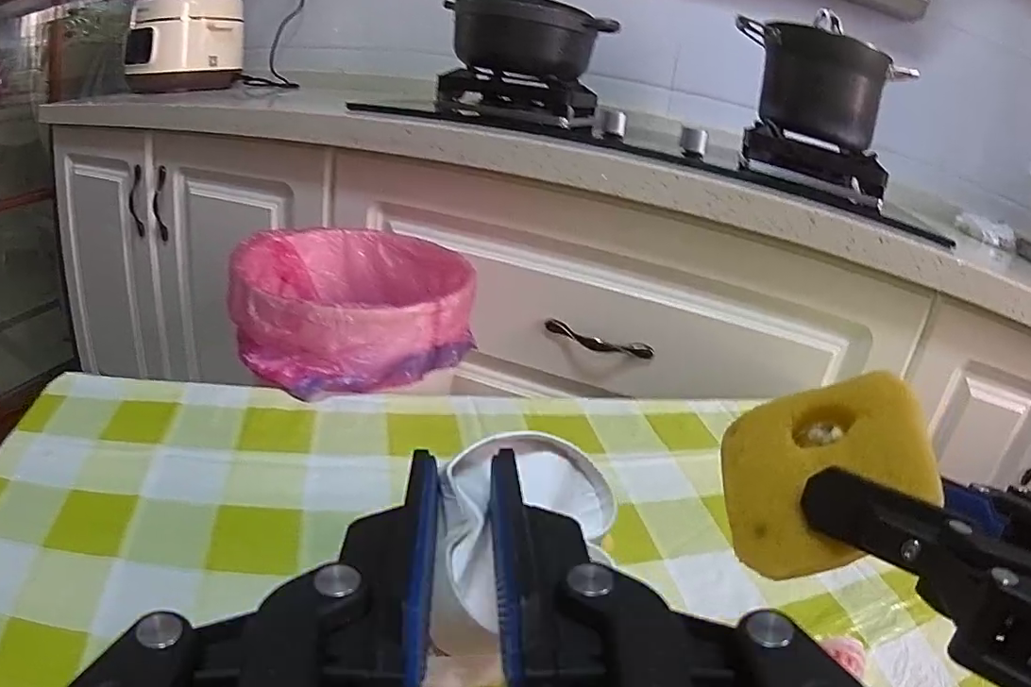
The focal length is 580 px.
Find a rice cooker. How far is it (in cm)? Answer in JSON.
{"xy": [186, 35], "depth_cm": 102.0}
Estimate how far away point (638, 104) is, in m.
1.067
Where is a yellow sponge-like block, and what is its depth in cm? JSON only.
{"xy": [863, 423], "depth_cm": 14.1}
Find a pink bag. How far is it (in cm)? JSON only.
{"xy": [328, 308], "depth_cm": 46.4}
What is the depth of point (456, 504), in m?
0.127
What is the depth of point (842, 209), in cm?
53.4
